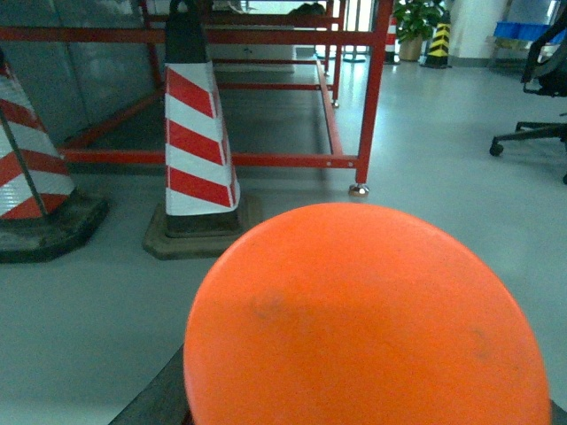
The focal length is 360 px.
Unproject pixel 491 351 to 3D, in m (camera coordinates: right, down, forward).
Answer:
(0.041, 0.027, 0.071)

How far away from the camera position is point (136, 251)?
107.1 centimetres

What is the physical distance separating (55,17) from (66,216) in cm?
106.4

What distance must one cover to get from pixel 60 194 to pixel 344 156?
96.6 cm

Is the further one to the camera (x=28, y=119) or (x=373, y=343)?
(x=28, y=119)

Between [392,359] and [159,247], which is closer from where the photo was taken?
[392,359]

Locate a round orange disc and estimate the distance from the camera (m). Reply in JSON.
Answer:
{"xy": [363, 318], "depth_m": 0.075}

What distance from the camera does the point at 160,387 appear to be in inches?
3.28

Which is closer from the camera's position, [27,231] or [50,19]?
[27,231]

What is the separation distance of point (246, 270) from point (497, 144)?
6.672 feet

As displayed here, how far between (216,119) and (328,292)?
95.5cm

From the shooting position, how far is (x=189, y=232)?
1.08 m

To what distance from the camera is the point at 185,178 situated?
1011 mm

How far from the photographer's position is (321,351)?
0.07 metres

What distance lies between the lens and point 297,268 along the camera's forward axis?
8.4 cm

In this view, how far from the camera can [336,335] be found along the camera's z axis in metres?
0.07

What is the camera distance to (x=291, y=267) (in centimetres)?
8.4

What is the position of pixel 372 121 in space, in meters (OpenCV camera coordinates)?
(0.290, -0.343, 1.246)
